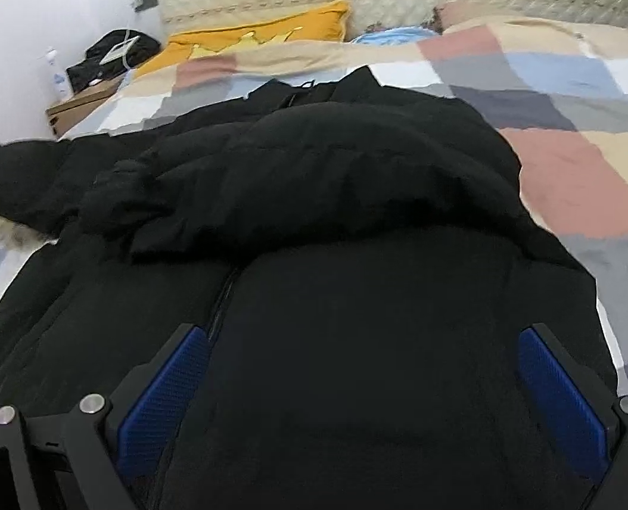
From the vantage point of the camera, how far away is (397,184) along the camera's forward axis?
10.66 inches

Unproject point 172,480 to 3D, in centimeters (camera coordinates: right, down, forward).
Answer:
(-8.3, 12.7, 16.8)

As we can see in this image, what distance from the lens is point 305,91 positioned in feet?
1.734

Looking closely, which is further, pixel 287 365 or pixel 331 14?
pixel 331 14

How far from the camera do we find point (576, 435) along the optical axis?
64mm

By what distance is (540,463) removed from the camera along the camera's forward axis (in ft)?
0.474

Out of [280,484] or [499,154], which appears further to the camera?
[499,154]

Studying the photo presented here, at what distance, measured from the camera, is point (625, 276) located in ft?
0.852

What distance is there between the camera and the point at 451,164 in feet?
0.877

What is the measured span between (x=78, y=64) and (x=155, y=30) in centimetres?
35.7

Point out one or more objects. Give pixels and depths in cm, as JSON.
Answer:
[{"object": "yellow pillow", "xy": [259, 33], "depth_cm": 87.6}]

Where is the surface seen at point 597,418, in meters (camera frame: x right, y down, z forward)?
(0.061, 0.039, 0.057)

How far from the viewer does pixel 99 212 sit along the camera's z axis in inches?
12.15

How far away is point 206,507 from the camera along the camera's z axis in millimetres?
154

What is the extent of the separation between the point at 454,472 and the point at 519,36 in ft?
2.868

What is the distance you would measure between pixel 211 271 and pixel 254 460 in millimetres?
163

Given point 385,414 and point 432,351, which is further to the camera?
point 432,351

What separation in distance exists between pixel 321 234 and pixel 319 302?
6.3cm
